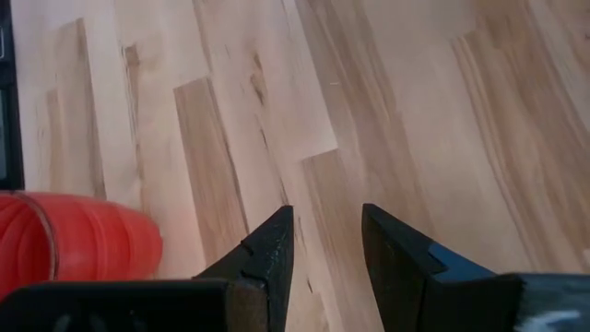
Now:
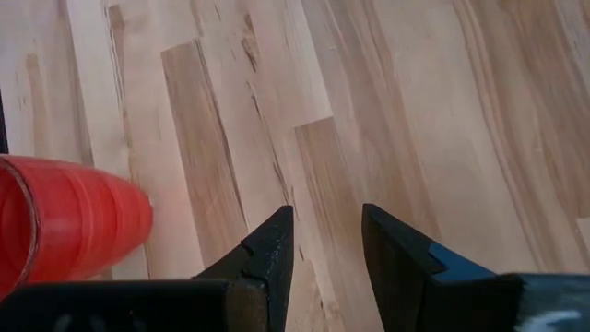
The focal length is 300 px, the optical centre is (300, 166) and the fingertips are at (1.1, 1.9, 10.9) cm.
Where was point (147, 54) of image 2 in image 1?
[160, 91]
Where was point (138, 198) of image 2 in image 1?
[149, 227]
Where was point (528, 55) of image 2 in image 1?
[524, 90]
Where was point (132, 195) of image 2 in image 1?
[143, 225]
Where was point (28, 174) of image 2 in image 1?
[47, 208]
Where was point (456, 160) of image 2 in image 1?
[459, 187]
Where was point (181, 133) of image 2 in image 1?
[191, 165]
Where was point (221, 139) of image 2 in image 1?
[230, 171]
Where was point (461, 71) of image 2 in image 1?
[460, 104]
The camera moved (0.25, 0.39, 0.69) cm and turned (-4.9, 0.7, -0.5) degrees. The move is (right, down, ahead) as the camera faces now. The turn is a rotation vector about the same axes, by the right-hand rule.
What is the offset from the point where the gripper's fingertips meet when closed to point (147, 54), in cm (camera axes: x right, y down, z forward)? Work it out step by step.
Match in image 1: (160, 91)
Lens distortion: small
With the camera's turn undone = (160, 91) rotated by (4.9, -0.7, 0.5) degrees = (153, 61)
Shift in y = 61 - 54 = 7 px, too small to triangulate
Depth ≈ 26.8 cm
Right of the camera ≈ -13.9 cm
Down from the camera ≈ -10.1 cm
From the fingertips = (right, down, depth) - fingertips = (-13.9, -10.1, 26.8) - (1.1, 1.9, 10.9) = (-15.0, -12.0, 15.9) cm
Between the fingers? no
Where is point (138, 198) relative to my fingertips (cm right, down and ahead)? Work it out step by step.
Match in image 1: (149, 227)
Lens distortion: small
With the camera's turn undone = (149, 227) rotated by (4.9, -0.7, 0.5) degrees = (146, 200)
Shift in x = 146 - 138 = 8 px, too small to triangulate
Depth ≈ 23.7 cm
Right of the camera = (x - centre x) · depth / focal length = (138 - 300) · 23.7 / 300 = -12.8 cm
Down from the camera = (y - centre y) · depth / focal length = (198 - 166) · 23.7 / 300 = 2.5 cm
From the fingertips = (right, down, depth) - fingertips = (-12.8, 2.5, 23.7) - (1.1, 1.9, 10.9) = (-13.9, 0.6, 12.8) cm
Between the fingers? no
